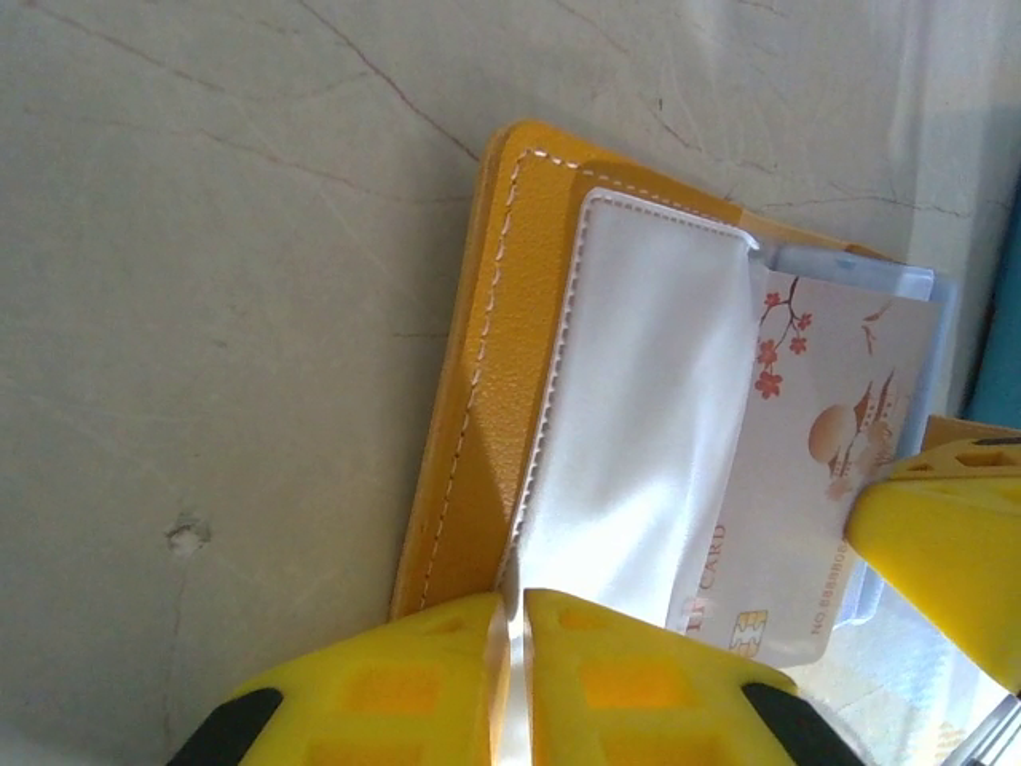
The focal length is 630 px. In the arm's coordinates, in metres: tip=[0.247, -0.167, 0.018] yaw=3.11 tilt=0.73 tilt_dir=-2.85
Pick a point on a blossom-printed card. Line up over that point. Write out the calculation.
Blossom-printed card: at (841, 350)
Where the gripper would land: (488, 609)
Gap right in the picture ~ 0.075 m
Gap up in the picture ~ 0.033 m
Picture right, in the arm's axes = (cos(yaw), sin(yaw)) = (cos(3.11), sin(3.11)) = (-1.000, 0.032)
Picture up, in the arm's axes = (-sin(yaw), cos(yaw)) = (-0.032, -1.000)
Move = gap right * picture right + gap up * picture up = 0.075 * (-1.000, 0.032) + 0.033 * (-0.032, -1.000) = (-0.076, -0.031) m
Goal = tip + move = (0.247, -0.167) + (-0.076, -0.031) = (0.171, -0.198) m
Length of the move = sqrt((-0.076)**2 + (-0.031)**2) = 0.082 m
Lined up before moving (within 0.02 m)? 0.082 >= 0.02, so no
